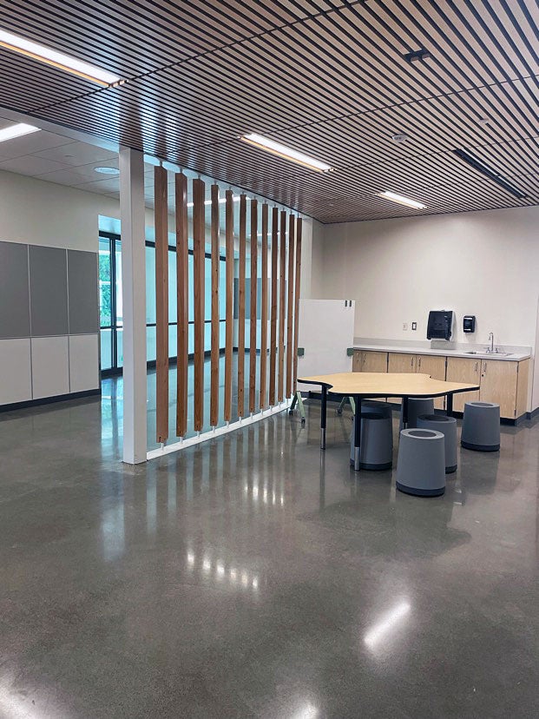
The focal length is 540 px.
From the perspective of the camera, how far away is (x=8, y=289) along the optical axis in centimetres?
776

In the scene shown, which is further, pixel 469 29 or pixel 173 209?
pixel 173 209

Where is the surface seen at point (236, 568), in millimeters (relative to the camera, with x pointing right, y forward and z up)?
(-212, 3475, -1340)

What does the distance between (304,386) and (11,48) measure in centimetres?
648

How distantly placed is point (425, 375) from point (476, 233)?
2857 millimetres

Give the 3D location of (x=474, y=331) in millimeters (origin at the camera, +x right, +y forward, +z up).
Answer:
(3113, 8227, 429)

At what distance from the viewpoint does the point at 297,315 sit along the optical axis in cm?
834

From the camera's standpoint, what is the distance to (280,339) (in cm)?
800

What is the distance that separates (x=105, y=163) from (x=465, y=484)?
5.86 m

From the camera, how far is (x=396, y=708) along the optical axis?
7.53ft

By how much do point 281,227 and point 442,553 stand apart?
532 cm

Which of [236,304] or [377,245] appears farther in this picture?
[236,304]

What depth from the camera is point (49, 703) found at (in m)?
2.29

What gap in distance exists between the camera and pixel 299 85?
12.0ft

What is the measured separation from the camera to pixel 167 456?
5891mm

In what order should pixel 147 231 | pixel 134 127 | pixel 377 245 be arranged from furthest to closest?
1. pixel 147 231
2. pixel 377 245
3. pixel 134 127

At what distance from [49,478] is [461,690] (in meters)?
4.02

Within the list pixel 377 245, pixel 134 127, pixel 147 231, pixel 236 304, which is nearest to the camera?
pixel 134 127

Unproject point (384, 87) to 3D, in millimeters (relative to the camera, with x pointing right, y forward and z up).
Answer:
(782, 3666, 1843)

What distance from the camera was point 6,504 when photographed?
448 centimetres

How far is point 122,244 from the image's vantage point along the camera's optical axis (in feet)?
17.6

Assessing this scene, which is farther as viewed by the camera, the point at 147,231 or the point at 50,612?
the point at 147,231

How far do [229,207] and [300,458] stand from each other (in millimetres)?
3122
